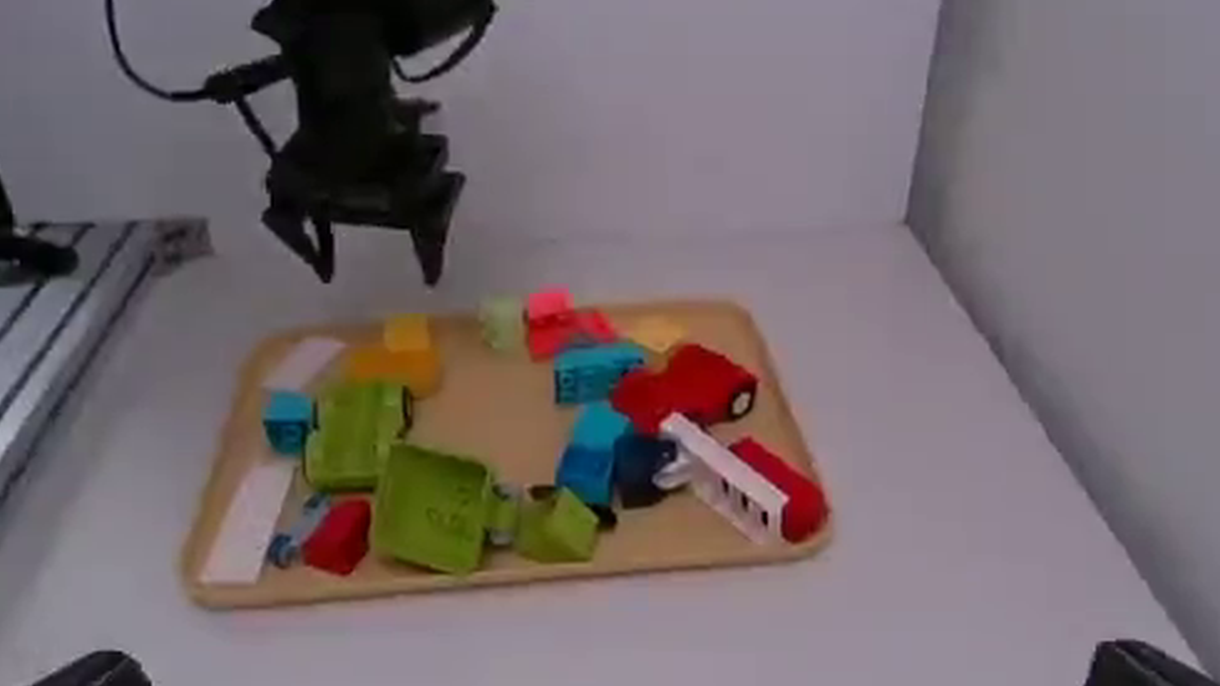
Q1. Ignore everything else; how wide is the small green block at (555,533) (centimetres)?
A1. 4.4 centimetres

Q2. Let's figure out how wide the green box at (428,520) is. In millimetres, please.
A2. 64 millimetres

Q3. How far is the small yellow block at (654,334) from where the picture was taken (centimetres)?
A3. 72.3 centimetres

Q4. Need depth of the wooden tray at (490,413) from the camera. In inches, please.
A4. 26.5 inches

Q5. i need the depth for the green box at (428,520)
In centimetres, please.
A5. 55.7 centimetres

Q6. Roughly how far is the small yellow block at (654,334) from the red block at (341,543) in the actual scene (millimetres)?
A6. 281 millimetres

